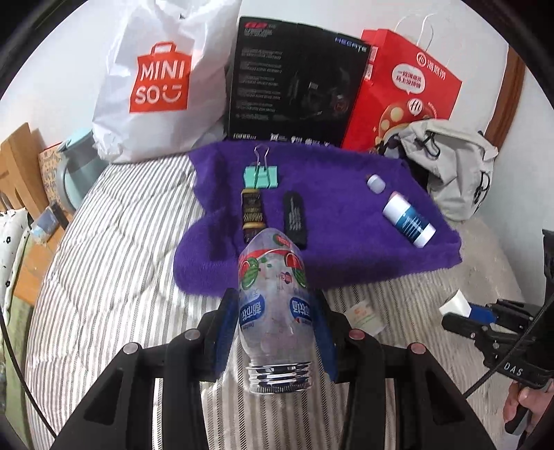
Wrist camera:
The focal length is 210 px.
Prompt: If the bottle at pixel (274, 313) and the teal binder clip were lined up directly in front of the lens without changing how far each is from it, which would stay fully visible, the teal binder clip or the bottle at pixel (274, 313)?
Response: the bottle

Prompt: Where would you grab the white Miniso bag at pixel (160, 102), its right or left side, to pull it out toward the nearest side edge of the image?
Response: left

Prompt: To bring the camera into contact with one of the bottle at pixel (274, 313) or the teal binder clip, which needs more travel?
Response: the teal binder clip

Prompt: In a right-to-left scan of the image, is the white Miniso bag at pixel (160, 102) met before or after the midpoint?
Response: after

